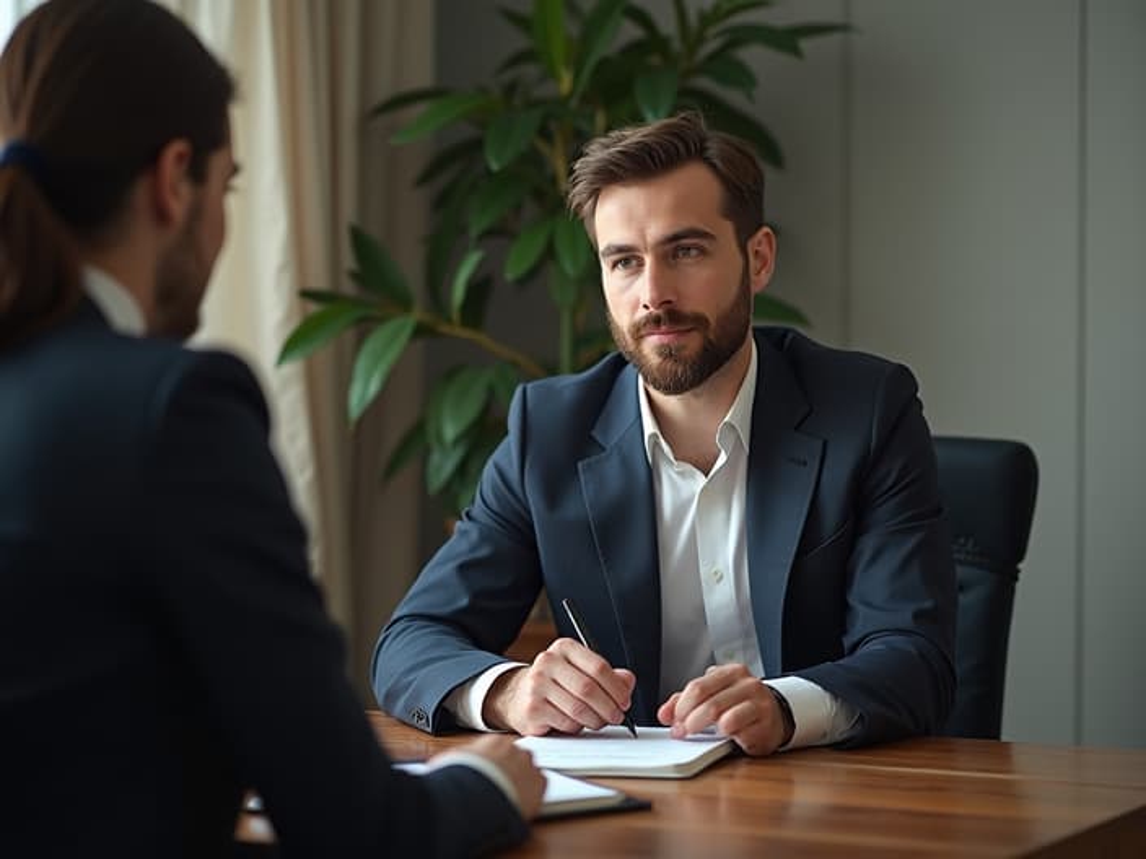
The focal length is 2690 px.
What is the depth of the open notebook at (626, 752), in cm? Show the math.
Endpoints: (522, 746), (735, 748)
True size: about 15.9 cm
Size in pixels = sqrt((735 - 522)^2 + (748 - 746)^2) = 213 px
Depth = focal length * true size / size in pixels = 2690 * 15.9 / 213 = 200.8 cm
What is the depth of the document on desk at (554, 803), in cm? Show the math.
Endpoints: (397, 763), (648, 807)
True size: about 17.6 cm
Size in pixels = sqrt((648 - 397)^2 + (807 - 763)^2) = 255 px
Depth = focal length * true size / size in pixels = 2690 * 17.6 / 255 = 185.7 cm
